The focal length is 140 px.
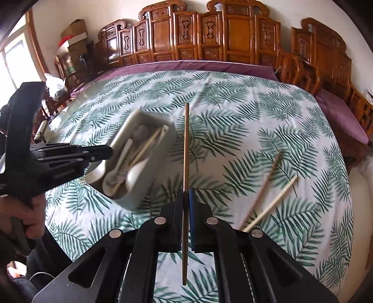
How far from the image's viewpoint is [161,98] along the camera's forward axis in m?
0.449

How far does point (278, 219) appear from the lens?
0.192 metres

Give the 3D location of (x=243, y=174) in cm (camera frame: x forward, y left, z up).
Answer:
(25.3, -10.9, -3.3)

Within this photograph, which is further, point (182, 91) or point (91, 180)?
point (182, 91)

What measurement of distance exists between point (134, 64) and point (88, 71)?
0.636m

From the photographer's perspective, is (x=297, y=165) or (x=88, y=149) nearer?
(x=88, y=149)

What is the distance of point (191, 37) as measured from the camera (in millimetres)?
923

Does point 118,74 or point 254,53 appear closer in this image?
point 254,53

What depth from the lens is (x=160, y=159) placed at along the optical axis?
0.275 m

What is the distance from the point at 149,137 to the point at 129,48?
4.935ft

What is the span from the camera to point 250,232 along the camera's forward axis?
6.6cm

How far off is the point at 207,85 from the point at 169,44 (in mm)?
981

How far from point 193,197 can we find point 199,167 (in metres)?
0.170

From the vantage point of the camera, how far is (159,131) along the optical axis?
335 mm

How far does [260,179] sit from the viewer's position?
242 millimetres

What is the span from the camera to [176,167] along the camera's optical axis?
28.2 cm

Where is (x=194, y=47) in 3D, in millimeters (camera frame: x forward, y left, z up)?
(984, -75, 957)
